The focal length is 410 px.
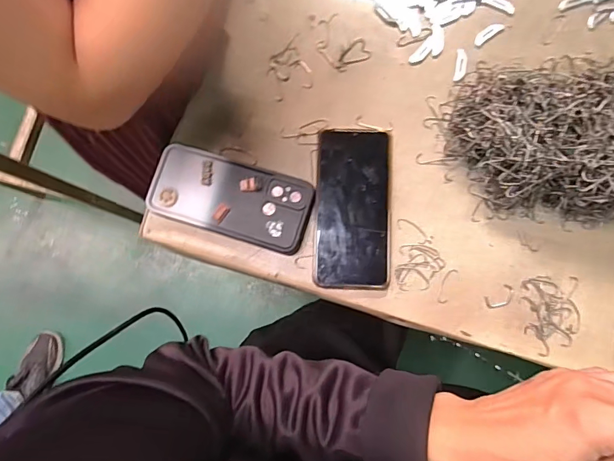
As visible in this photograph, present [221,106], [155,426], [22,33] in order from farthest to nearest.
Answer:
[221,106]
[22,33]
[155,426]

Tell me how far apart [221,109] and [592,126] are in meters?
0.366

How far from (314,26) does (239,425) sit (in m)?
0.421

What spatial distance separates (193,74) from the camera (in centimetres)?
46.8

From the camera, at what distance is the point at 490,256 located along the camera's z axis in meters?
0.414

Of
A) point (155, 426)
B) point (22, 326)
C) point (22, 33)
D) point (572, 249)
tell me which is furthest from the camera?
point (22, 326)

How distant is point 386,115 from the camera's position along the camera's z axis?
453 mm

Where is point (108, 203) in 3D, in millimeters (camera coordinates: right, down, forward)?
(-487, -66, 1029)

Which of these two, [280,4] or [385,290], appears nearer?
[385,290]

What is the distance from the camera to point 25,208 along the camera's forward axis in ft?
4.404

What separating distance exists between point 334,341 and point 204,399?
327 millimetres

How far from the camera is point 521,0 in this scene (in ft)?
1.510

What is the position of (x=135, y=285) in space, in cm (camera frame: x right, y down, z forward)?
(-52.3, 17.0, 126.2)

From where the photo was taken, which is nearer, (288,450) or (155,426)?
(155,426)

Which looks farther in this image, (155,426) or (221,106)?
(221,106)

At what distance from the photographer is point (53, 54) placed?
25.6 cm

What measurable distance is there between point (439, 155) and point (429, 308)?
162 mm

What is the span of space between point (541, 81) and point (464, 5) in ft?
0.476

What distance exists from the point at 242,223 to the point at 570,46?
40.1 centimetres

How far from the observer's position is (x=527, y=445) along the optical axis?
20.9cm

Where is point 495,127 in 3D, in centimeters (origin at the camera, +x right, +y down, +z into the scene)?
(18.0, -9.8, 39.0)

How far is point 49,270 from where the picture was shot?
130.0 cm

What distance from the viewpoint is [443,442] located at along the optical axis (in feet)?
0.767
